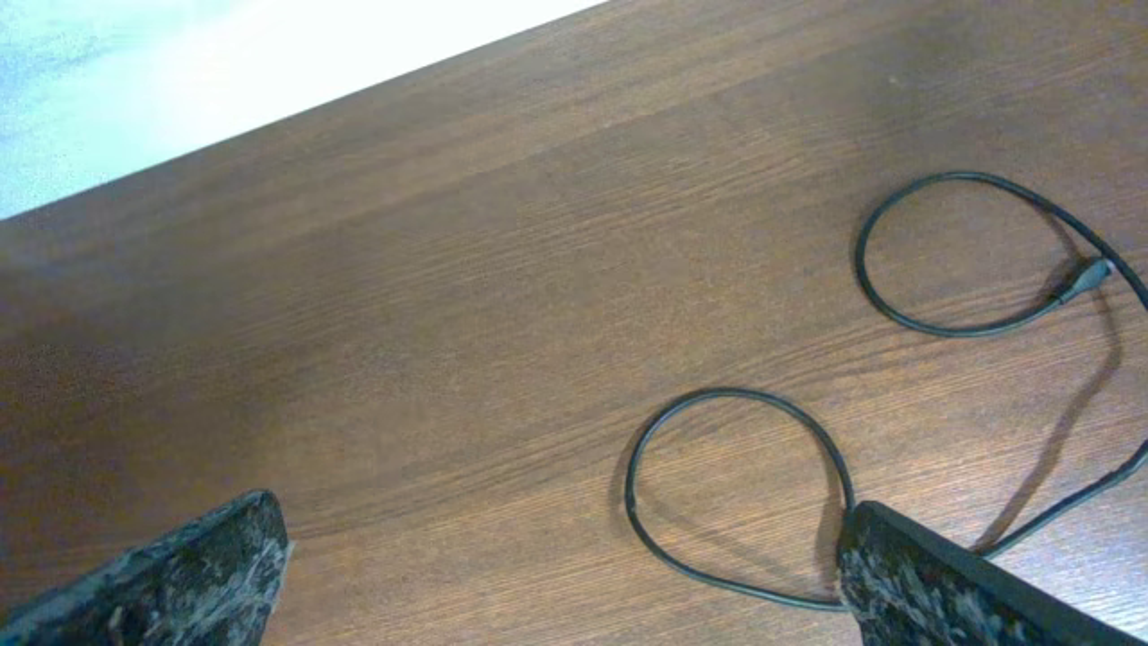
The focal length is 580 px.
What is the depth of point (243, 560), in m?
0.083
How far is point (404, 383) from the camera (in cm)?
46.1
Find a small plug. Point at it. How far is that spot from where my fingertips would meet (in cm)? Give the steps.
Where the fingertips would meet: at (569, 530), depth: about 9.5 cm
Small plug: at (1095, 271), depth: about 38.7 cm
Ahead = object depth - fingertip depth = 38.7 - 9.5 = 29.2 cm
Right of the fingertips: about 35.0 cm
Down from the fingertips: about -6.9 cm
Total distance = sqrt(ahead^2 + right^2 + down^2) = sqrt(29.2^2 + 35.0^2 + (-6.9)^2) = 46.1 cm
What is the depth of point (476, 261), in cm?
48.9
